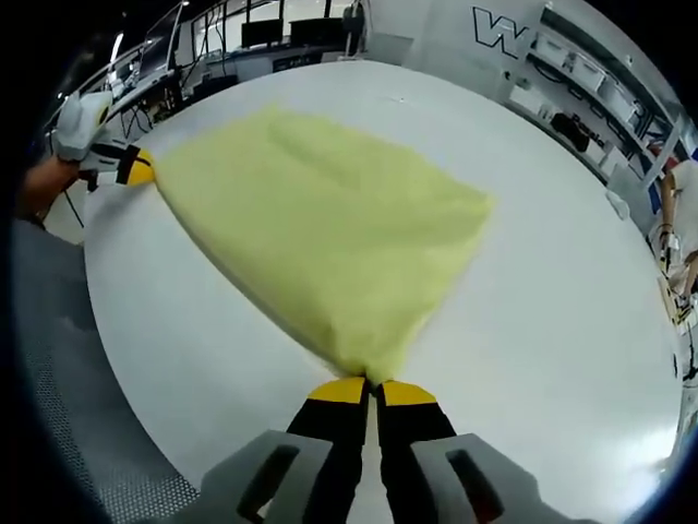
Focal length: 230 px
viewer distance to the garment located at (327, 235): 16.2 cm
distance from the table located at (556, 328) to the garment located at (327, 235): 21.2 cm
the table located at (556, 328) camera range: 14.6 cm
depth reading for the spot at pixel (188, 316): 12.0 cm
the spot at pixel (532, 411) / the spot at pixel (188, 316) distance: 25.0 cm
